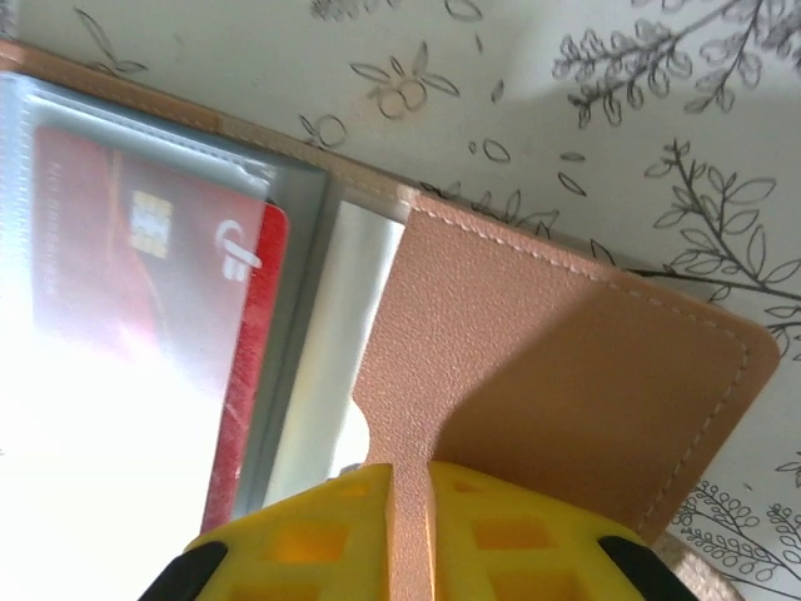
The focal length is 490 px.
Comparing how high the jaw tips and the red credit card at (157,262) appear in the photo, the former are lower.
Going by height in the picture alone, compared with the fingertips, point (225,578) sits lower.
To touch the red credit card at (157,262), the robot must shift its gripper 4.7cm to the left, 4.0cm up and 1.5cm forward.
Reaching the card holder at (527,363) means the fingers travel 2.1cm to the right, 2.4cm up and 0.5cm forward.
